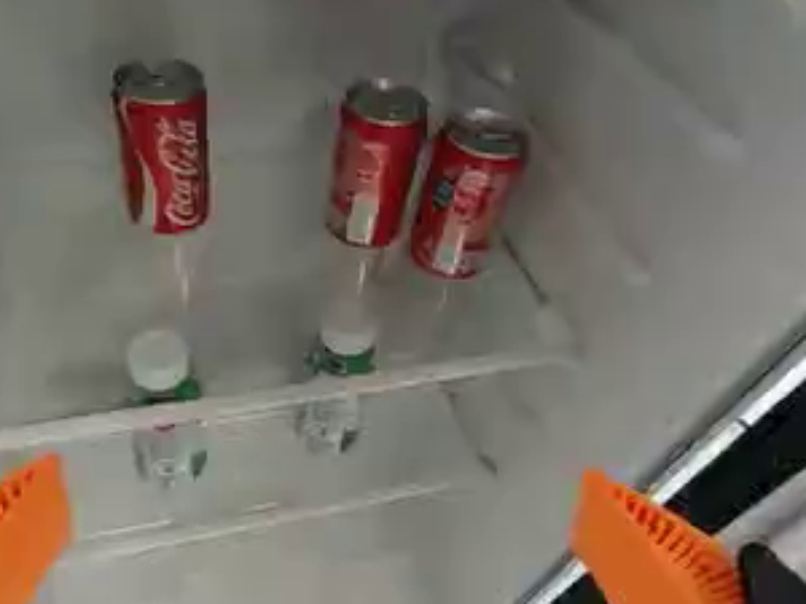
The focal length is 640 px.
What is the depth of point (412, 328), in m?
0.478
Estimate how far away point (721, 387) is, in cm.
32.5
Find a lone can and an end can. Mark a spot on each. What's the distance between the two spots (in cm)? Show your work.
Lone can: pixel (167, 151), depth ≈ 40.2 cm
End can: pixel (468, 197), depth ≈ 40.6 cm
Gap in the image plane ≈ 19.1 cm
Depth gap = 40.6 - 40.2 = 0.4 cm
Total distance = sqrt(gap in the image plane^2 + depth gap^2) = sqrt(19.1^2 + 0.4^2) = 19.1 cm
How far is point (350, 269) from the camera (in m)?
0.475
